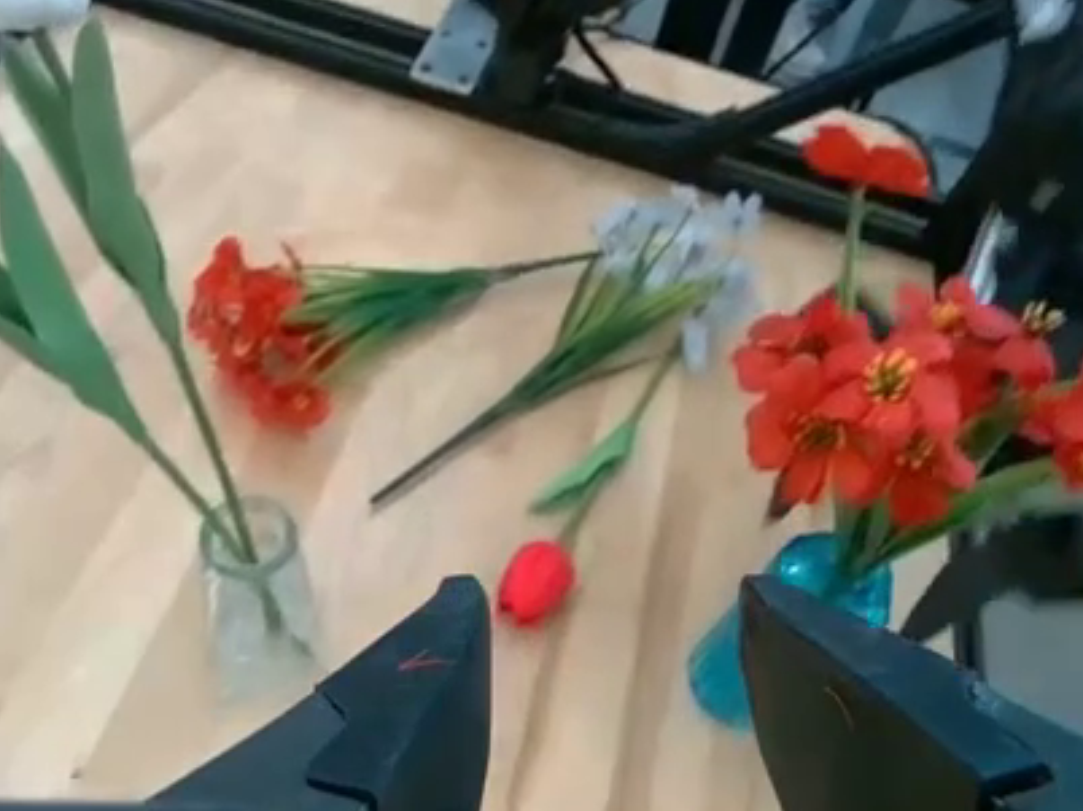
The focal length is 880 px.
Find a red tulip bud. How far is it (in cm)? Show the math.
Position in the image: (537, 583)
Endpoints: (503, 613), (564, 552)
Size in the image = √((564 − 503)² + (613 − 552)²) = 86 px
True size ≈ 4.5 cm
Depth = focal length × true size / size in the image = 880 × 4.5 / 86 = 46.0 cm
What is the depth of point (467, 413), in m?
0.539
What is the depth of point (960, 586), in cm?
40.1
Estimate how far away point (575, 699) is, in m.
0.452
